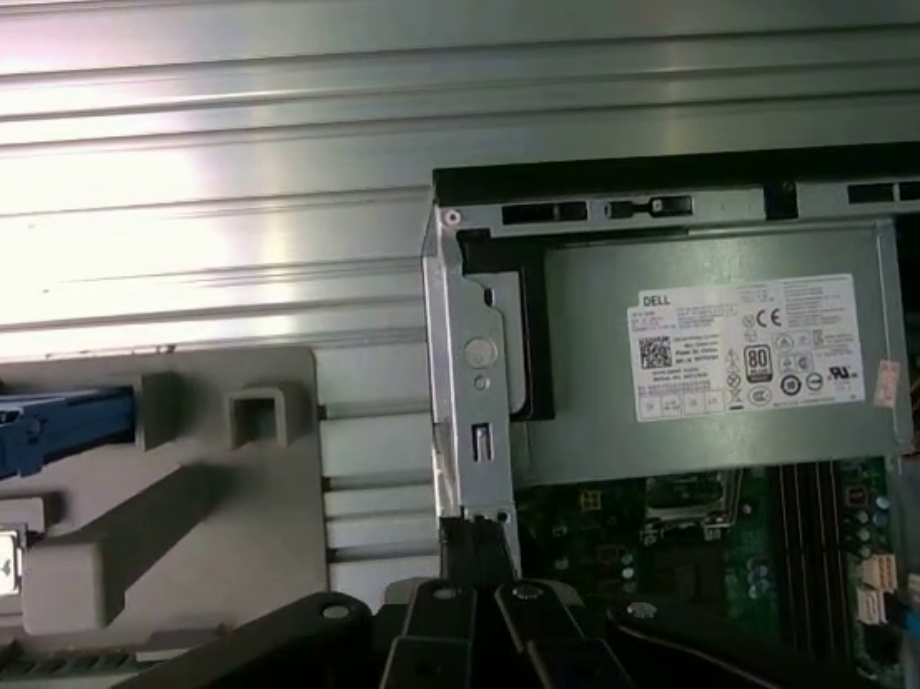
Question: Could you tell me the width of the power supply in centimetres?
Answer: around 7.8 centimetres

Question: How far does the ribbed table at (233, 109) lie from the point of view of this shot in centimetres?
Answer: around 37.2 centimetres

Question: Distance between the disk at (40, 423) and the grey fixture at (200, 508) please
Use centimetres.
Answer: around 12.6 centimetres

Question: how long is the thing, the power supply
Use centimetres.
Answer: around 11.8 centimetres

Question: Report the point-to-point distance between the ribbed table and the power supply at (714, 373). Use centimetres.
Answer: around 29.0 centimetres

